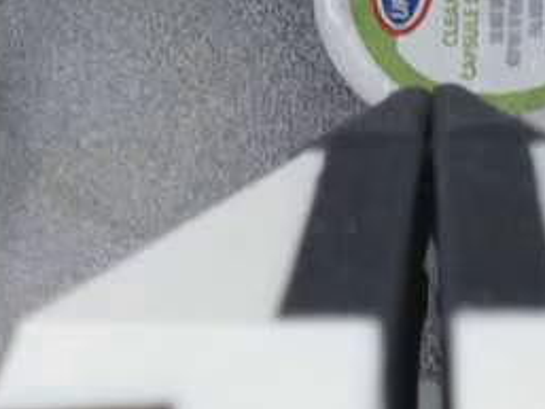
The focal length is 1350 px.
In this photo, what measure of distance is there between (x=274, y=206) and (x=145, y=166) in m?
0.133

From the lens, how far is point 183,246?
84 mm

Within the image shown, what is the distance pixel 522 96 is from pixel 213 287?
0.327ft

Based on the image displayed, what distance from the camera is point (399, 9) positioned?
0.177 m

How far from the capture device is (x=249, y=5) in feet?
0.740

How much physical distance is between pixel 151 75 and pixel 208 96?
11mm

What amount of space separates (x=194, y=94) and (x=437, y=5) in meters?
0.059

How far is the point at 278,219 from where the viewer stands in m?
0.088

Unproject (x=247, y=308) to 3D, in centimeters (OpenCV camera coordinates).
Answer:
(-0.1, 0.6, 7.4)

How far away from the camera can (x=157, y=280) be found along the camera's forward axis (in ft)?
0.258

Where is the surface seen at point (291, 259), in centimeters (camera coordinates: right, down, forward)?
(0.1, 0.3, 8.1)

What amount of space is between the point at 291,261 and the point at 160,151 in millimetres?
143

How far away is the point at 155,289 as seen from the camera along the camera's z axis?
0.078 metres

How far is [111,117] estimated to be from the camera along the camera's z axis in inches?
8.90

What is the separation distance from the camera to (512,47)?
0.563 ft

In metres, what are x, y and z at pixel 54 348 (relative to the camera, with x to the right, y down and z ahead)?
(-0.011, 0.007, 0.072)

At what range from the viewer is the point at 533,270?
0.078 meters
